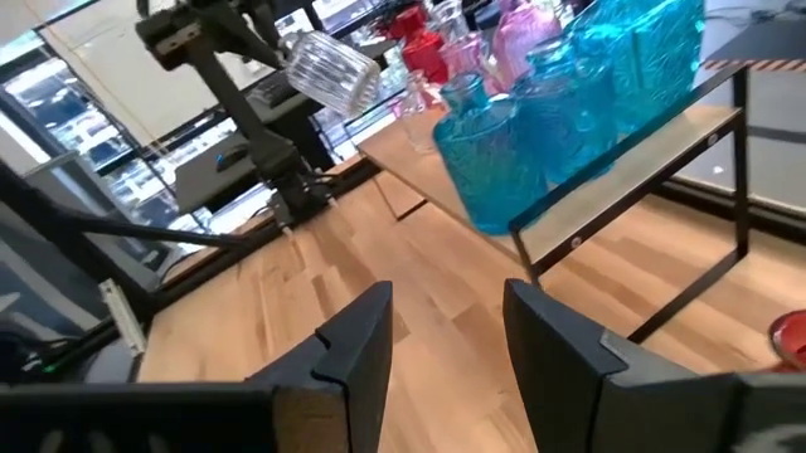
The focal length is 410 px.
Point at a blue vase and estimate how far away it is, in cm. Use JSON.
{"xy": [491, 159], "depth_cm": 26.4}
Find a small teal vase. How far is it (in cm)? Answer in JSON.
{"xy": [647, 30], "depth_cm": 26.0}
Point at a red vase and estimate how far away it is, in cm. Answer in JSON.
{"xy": [423, 42], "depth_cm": 51.5}
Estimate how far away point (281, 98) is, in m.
1.203
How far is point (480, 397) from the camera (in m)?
0.369
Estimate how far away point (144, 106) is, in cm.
283.8
